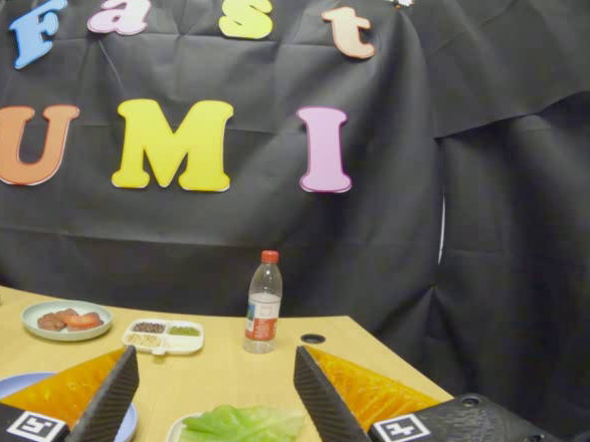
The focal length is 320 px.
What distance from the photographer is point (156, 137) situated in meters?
0.879

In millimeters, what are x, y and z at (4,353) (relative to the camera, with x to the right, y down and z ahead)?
(-502, 295, 354)

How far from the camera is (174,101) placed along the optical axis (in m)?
0.883

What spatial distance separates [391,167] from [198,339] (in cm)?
79.9

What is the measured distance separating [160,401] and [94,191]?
739 mm

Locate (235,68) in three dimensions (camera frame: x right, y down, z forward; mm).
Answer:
(-170, -561, 921)

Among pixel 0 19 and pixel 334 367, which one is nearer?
pixel 334 367

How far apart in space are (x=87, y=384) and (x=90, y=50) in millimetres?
1180

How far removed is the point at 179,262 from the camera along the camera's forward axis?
0.897 metres

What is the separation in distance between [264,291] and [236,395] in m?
0.228

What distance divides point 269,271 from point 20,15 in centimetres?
144.0

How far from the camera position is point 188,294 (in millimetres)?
906

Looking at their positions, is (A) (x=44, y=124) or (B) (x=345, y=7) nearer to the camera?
(A) (x=44, y=124)

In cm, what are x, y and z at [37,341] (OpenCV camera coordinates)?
(-49.1, 29.1, 44.7)

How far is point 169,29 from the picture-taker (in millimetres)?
853

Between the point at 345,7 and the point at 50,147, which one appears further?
the point at 345,7

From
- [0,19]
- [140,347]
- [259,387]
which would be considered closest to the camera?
[259,387]

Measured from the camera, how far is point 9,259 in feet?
2.377

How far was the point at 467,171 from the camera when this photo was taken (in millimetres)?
899

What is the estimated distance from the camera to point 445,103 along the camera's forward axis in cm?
94.4

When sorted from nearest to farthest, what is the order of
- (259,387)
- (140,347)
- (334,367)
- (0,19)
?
1. (334,367)
2. (259,387)
3. (140,347)
4. (0,19)

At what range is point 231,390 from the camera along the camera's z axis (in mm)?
439

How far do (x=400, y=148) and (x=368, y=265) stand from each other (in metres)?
0.443
